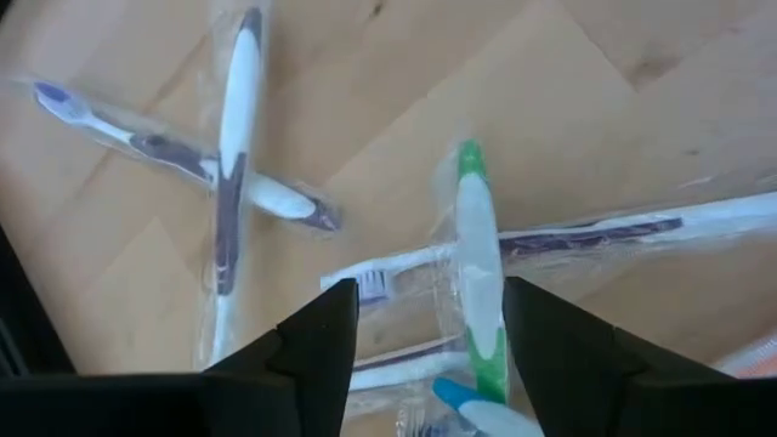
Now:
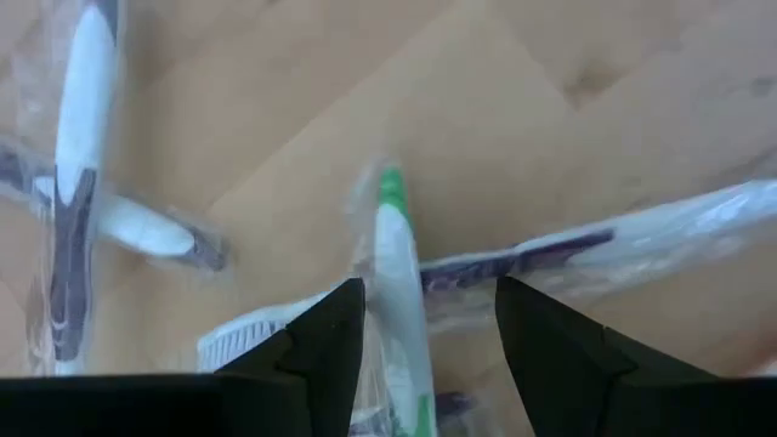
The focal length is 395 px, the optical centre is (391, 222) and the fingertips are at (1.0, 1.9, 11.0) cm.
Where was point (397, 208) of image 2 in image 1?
[478, 176]
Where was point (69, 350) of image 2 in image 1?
[228, 286]
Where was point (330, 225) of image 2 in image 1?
[422, 194]
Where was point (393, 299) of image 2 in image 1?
[474, 253]
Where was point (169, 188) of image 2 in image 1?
[296, 166]
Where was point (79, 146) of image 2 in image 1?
[235, 136]
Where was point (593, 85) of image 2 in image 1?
[653, 69]
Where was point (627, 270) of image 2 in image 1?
[690, 244]
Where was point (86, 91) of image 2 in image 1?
[241, 93]
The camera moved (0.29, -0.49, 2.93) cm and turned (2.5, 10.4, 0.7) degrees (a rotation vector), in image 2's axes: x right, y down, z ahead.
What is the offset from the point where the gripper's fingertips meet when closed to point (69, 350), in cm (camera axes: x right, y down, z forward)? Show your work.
Match in image 1: (228, 286)
Lens distortion: small
Without the rotation = (228, 286) rotated by (-2.5, -10.4, -0.7) degrees = (135, 314)
Shift in x = 135 − 69 = 66 px
Pixels from centre = 135 − 391 = -256 px
Depth = (focal length × move right − pixels from centre × move ahead) ÷ shift = (395 × 0.29 − (-256) × 2.93) ÷ 66 = (114.55 − (-750.08)) ÷ 66 = 864.63 ÷ 66 = 13.1 cm
Right of the camera = (x − centre x) × depth ÷ focal length = (69 − 391) × 13.1 ÷ 395 = -10.7 cm
Down from the camera = (y − centre y) × depth ÷ focal length = (350 − 222) × 13.1 ÷ 395 = 4.2 cm
From the fingertips = (right, down, depth) − fingertips = (-10.7, 4.2, 13.1) − (1.0, 1.9, 11.0) = (-11.7, 2.3, 2.1) cm
Is that point where the fingertips would close? no
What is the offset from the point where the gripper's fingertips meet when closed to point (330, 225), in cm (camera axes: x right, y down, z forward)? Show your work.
Match in image 1: (422, 194)
Lens distortion: small
Without the rotation = (422, 194) rotated by (-2.5, -10.4, -0.7) degrees = (350, 211)
Shift in x = 350 − 330 = 20 px
Pixels from centre = 350 − 391 = -41 px
Depth = (focal length × move right − pixels from centre × move ahead) ÷ shift = (395 × 0.29 − (-41) × 2.93) ÷ 20 = (114.55 − (-120.13)) ÷ 20 = 234.68 ÷ 20 = 11.7 cm
Right of the camera = (x − centre x) × depth ÷ focal length = (330 − 391) × 11.7 ÷ 395 = -1.8 cm
Down from the camera = (y − centre y) × depth ÷ focal length = (225 − 222) × 11.7 ÷ 395 = 0.1 cm
From the fingertips = (right, down, depth) − fingertips = (-1.8, 0.1, 11.7) − (1.0, 1.9, 11.0) = (-2.8, -1.8, 0.7) cm
Is that point where the fingertips would close? maybe
